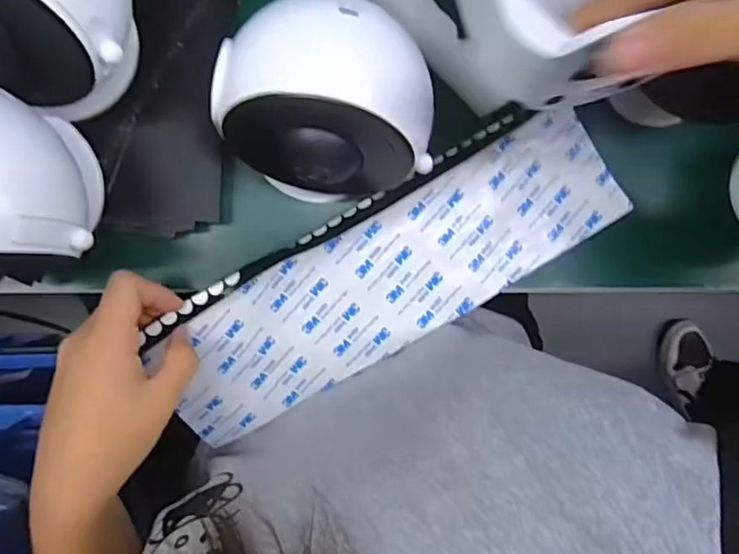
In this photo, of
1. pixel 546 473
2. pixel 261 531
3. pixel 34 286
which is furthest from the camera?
pixel 34 286

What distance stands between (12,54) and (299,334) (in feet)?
0.716

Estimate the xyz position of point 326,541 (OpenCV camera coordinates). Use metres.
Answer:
(-0.018, 0.113, 0.247)

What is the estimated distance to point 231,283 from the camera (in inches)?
13.27

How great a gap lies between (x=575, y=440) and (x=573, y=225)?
0.191 metres

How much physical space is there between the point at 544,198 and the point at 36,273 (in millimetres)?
321

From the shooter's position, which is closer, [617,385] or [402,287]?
[617,385]

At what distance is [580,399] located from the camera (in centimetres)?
26.5

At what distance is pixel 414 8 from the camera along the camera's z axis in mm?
357

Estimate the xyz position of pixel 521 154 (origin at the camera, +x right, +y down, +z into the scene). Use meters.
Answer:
(0.102, -0.082, 0.388)

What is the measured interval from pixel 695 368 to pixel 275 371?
105.7cm

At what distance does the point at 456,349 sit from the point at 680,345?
1.056 meters

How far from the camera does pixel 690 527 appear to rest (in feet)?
0.682

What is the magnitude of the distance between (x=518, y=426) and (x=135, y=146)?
10.03 inches

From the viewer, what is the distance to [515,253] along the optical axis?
393mm

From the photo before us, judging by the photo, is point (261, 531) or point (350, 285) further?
point (350, 285)

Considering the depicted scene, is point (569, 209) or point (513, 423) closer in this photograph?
point (513, 423)

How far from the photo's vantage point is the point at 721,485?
8.72 inches

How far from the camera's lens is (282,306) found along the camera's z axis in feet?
1.220

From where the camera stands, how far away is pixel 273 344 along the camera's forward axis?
377 mm

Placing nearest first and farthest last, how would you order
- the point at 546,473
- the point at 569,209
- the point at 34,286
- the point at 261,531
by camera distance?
the point at 546,473, the point at 261,531, the point at 34,286, the point at 569,209

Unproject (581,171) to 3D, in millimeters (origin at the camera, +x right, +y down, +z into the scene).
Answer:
(146, -73, 397)

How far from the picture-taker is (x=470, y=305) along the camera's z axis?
0.390 meters
